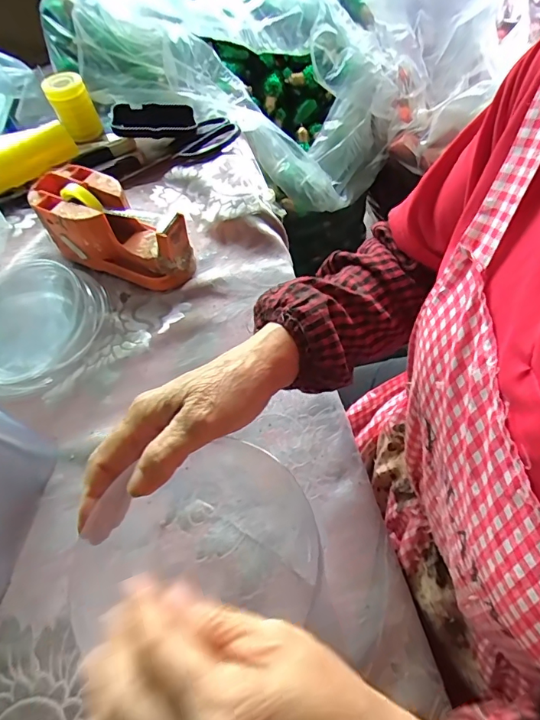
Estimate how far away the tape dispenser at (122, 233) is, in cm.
49.9
